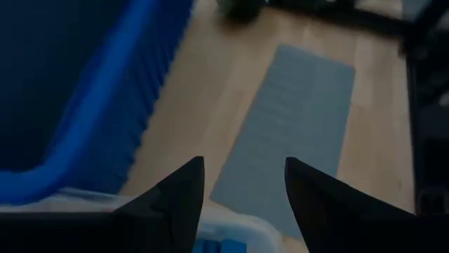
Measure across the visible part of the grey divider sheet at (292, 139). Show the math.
Physical span: about 18.3 cm
Edges: (246, 118), (338, 160)
Span in the image = sqrt((338 - 246)^2 + (160 - 118)^2) = 101 px
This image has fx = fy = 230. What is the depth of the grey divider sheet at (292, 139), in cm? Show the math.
Depth = focal length * physical span / span in the image = 230 * 18.3 / 101 = 41.7 cm
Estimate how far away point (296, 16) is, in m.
0.598
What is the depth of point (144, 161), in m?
0.383
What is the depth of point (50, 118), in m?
0.375
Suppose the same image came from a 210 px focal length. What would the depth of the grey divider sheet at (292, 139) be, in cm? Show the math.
Depth = focal length * physical span / span in the image = 210 * 18.3 / 101 = 38.0 cm
